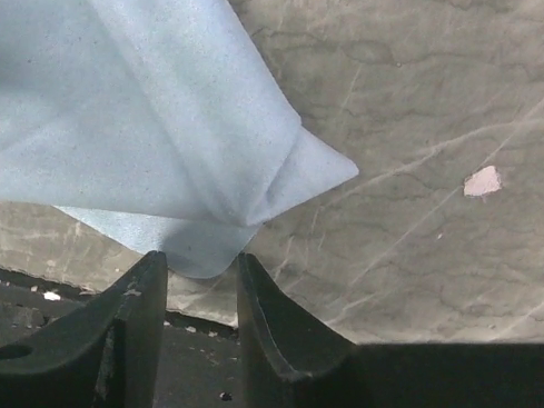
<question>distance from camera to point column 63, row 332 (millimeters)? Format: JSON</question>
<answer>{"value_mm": 80}</answer>
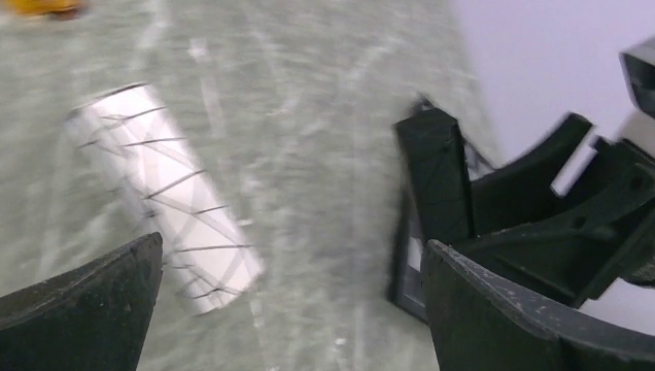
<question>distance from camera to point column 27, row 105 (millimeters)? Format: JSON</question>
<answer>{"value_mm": 284}</answer>
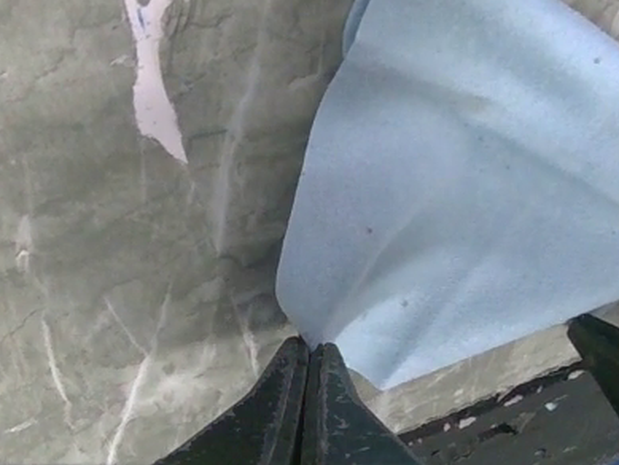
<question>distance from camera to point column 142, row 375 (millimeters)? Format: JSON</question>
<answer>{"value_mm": 154}</answer>
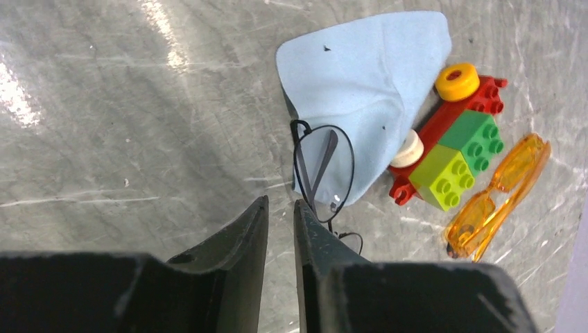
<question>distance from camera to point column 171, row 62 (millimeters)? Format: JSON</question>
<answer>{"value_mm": 145}</answer>
